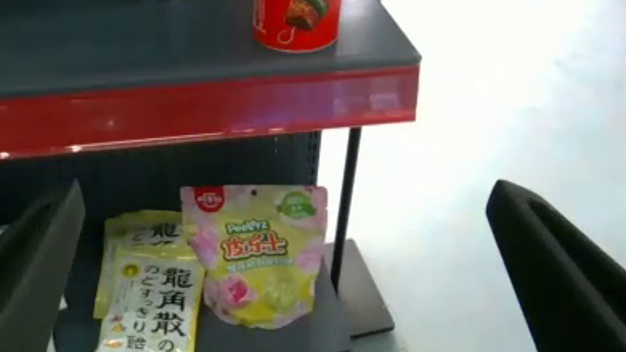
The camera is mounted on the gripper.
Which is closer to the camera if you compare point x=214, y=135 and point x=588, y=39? Point x=214, y=135 is the nearer one.
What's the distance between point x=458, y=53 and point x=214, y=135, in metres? Roughly 2.09 m.
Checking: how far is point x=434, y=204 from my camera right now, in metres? Its depth is about 1.66 m.
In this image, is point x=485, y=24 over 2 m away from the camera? yes
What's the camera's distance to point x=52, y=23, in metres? About 0.42 m.
